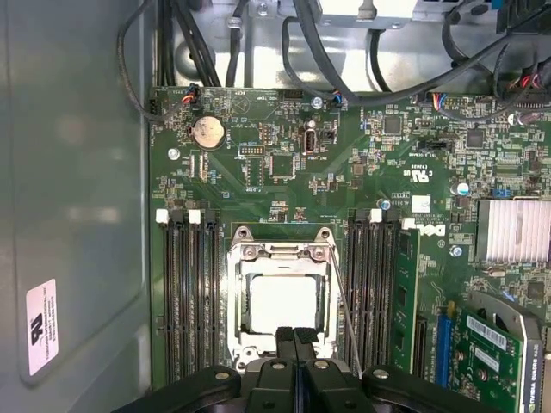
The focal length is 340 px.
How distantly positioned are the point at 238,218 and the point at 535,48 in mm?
227

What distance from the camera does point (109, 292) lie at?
0.587ft

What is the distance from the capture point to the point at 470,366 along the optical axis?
212 millimetres

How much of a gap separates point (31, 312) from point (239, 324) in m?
0.138

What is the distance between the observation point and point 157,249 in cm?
23.4

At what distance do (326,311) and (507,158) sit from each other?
0.166 meters

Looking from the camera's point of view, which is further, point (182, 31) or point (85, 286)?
point (182, 31)

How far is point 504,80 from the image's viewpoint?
0.232 metres

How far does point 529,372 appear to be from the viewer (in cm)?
17.5

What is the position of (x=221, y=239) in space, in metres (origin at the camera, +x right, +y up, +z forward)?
(-0.036, -0.019, 0.235)

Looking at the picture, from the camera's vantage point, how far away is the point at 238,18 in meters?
0.234

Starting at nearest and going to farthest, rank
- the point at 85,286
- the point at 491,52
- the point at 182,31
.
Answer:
the point at 85,286, the point at 491,52, the point at 182,31

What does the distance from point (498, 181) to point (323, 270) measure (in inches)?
5.49

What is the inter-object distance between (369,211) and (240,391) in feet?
0.480

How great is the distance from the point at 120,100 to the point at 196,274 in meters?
0.119

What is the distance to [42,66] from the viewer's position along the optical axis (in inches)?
4.67

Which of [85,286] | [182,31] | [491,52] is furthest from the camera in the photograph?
[182,31]

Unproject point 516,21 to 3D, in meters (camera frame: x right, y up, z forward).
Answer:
(0.126, 0.098, 0.174)

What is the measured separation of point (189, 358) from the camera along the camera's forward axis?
239 millimetres

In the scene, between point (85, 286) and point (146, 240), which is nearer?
point (85, 286)

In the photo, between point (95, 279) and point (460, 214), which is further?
point (460, 214)

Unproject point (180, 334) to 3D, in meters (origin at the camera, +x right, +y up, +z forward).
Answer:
(-0.065, -0.085, 0.236)

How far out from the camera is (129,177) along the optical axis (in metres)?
0.203
